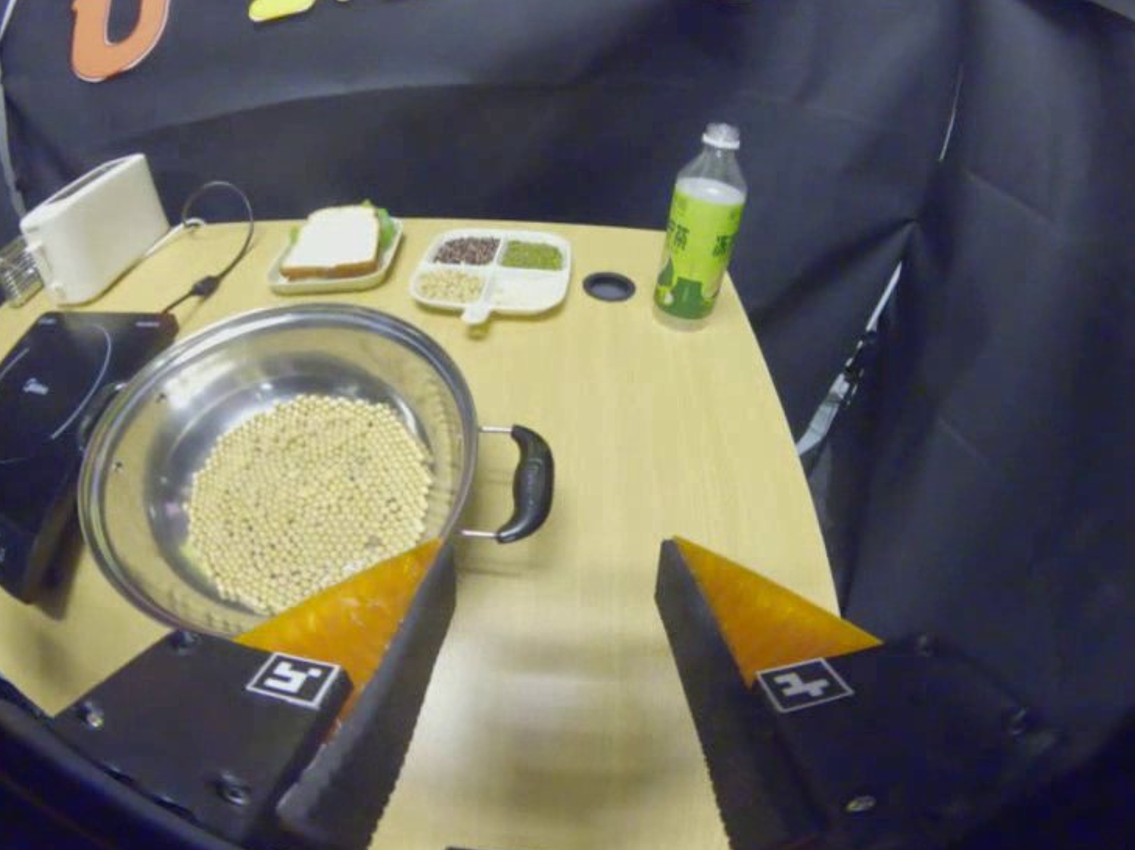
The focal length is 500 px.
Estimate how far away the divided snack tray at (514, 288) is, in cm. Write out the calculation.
Real span: about 16.7 cm
Edges: (411, 276), (570, 276)
Span in pixels = 570 - 411 = 159 px
Depth = focal length * real span / span in pixels = 500 * 16.7 / 159 = 52.5 cm
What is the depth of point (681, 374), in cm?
41.6
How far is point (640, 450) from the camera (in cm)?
35.2
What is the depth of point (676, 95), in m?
0.602
